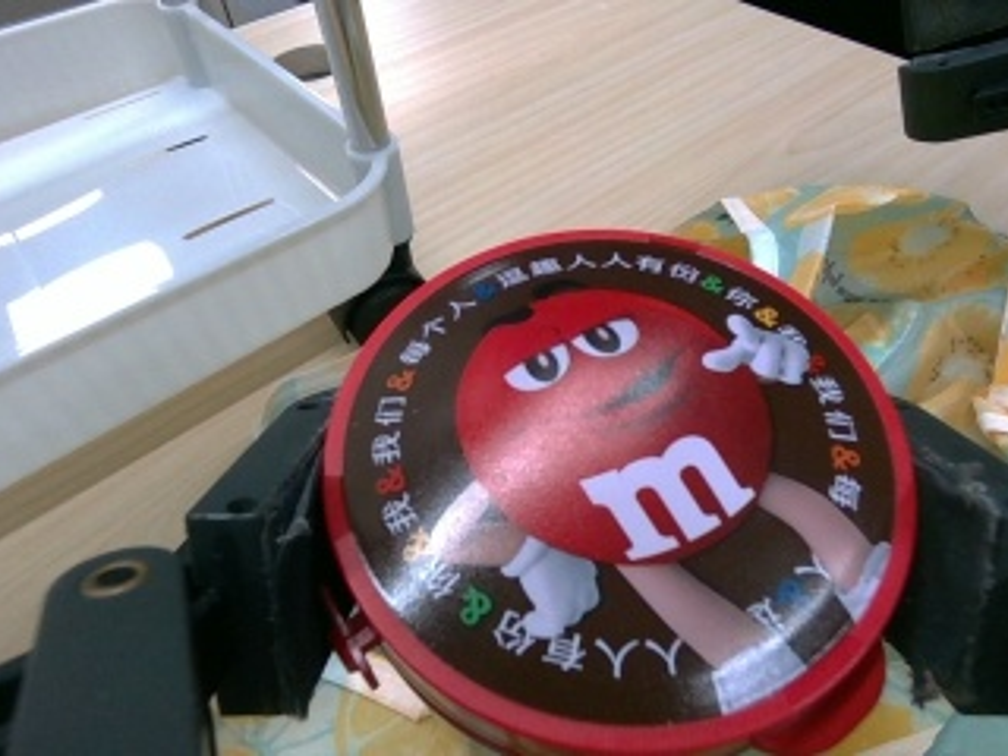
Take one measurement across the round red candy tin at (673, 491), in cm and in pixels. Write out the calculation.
Actual size ≈ 6.5 cm
Endpoints: (326, 491), (911, 491)
Size in the image = 911 − 326 = 585 px
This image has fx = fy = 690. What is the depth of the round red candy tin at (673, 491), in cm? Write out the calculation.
Distance from the camera = focal length × actual size / size in the image = 690 × 6.5 / 585 = 7.7 cm
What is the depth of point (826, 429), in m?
0.08
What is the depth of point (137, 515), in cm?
22.0
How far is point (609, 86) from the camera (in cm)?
39.2
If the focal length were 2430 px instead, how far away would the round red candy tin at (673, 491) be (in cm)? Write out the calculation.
Distance from the camera = focal length × actual size / size in the image = 2430 × 6.5 / 585 = 27.0 cm
